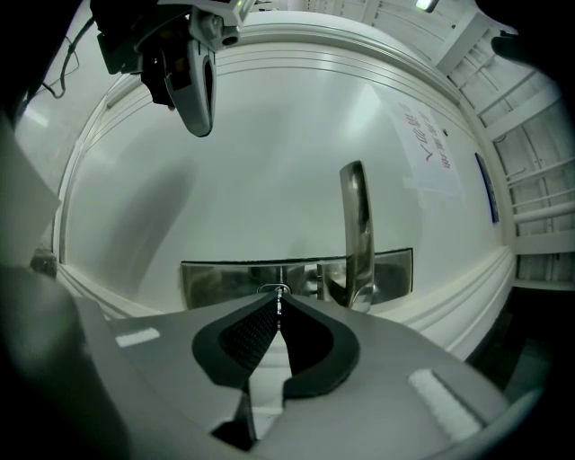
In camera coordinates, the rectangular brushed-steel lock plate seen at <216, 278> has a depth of 6 in.
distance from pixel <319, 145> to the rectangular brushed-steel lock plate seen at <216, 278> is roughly 9 in
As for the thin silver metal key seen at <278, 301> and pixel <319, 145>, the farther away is pixel <319, 145>.
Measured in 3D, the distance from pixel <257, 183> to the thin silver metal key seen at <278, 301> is 6 in.
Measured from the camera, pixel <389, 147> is 7 in away.
